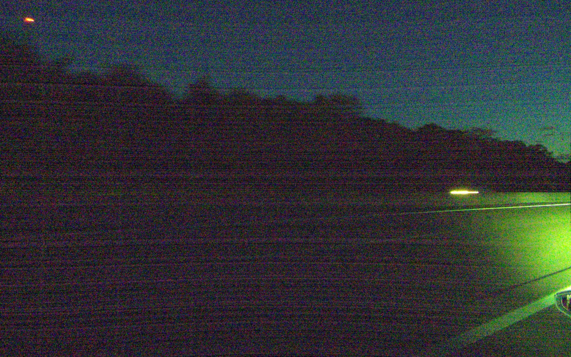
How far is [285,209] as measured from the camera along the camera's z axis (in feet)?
41.0

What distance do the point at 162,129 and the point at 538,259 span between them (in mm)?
34324

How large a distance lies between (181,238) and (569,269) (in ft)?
25.7

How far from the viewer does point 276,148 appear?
43.9 m

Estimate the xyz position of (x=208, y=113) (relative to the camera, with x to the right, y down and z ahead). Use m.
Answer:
(-9.34, -7.64, 34.67)

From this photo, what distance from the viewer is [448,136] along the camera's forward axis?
63925 mm

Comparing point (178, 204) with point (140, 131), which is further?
point (140, 131)

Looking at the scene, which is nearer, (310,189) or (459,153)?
(310,189)

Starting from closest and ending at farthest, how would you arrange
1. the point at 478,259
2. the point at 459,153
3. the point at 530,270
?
the point at 530,270, the point at 478,259, the point at 459,153

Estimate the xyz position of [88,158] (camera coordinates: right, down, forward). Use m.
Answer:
(-18.40, -1.99, 27.00)

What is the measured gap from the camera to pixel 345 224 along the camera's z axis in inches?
382

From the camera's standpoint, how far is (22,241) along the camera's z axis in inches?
246

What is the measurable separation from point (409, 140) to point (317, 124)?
39.7m

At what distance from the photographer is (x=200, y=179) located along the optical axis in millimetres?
33770

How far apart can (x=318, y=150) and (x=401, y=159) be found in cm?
2631

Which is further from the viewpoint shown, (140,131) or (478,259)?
(140,131)

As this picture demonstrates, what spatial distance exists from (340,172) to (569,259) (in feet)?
129

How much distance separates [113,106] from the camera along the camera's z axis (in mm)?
27509

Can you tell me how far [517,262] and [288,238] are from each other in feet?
15.5

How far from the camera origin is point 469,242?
7455mm

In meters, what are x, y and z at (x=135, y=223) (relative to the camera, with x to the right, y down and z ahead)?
(-4.73, 1.27, 9.12)

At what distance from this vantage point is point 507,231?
30.8 feet

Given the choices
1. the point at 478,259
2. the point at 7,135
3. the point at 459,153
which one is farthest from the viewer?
the point at 459,153
